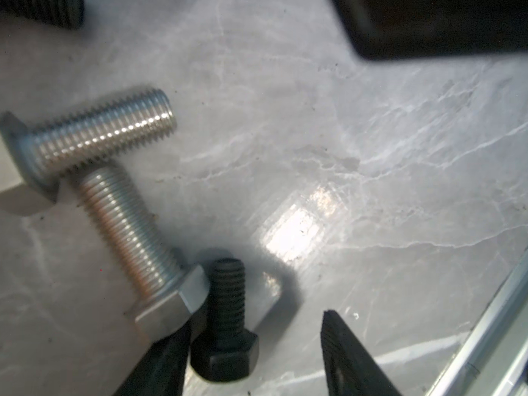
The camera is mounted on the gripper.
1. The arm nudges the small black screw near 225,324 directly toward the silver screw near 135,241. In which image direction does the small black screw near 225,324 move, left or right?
left
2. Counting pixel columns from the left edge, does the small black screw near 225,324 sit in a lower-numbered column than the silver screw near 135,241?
no
